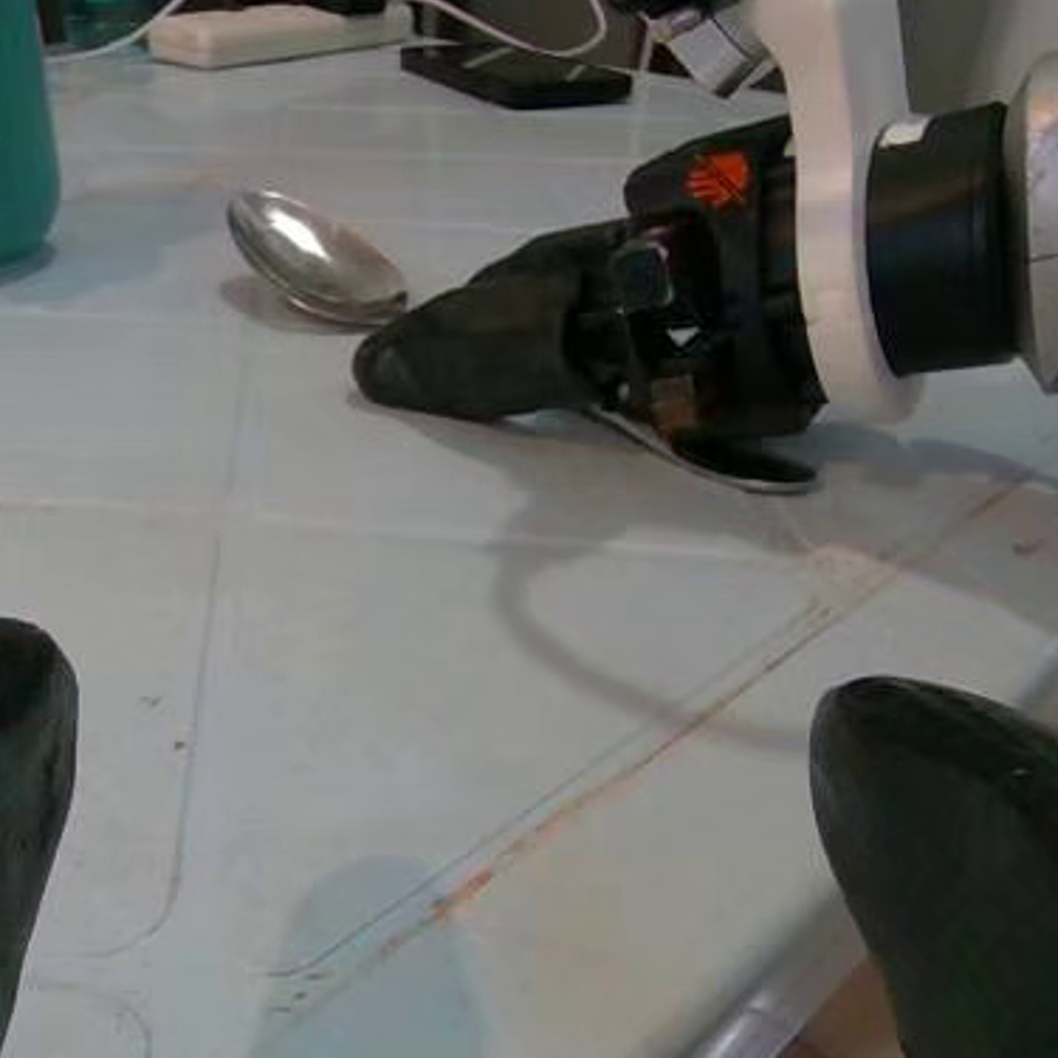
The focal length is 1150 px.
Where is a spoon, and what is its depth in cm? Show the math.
Location: (308, 255)
Edges: (293, 302), (334, 221)
Apparent size = √((334 − 293)² + (302 − 221)²) = 91 px
Physical size ≈ 2.6 cm
Distance = focal length × physical size ÷ apparent size = 1150 × 2.6 ÷ 91 = 32.9 cm
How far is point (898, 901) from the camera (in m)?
0.087
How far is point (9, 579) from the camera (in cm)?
21.9
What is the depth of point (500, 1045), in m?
0.138
